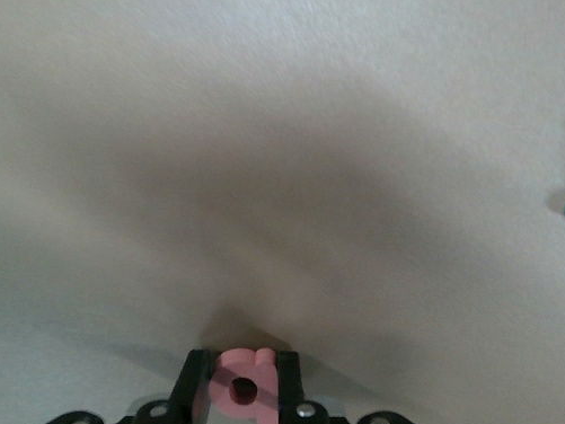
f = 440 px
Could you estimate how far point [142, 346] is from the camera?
Looks like 15.6 cm.
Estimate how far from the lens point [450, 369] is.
15.8 cm.
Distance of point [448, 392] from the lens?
It's about 16.1 cm away.
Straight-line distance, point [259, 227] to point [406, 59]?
Looks like 6.6 cm.
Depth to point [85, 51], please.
I'd estimate 12.4 cm.
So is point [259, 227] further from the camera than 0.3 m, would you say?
nope
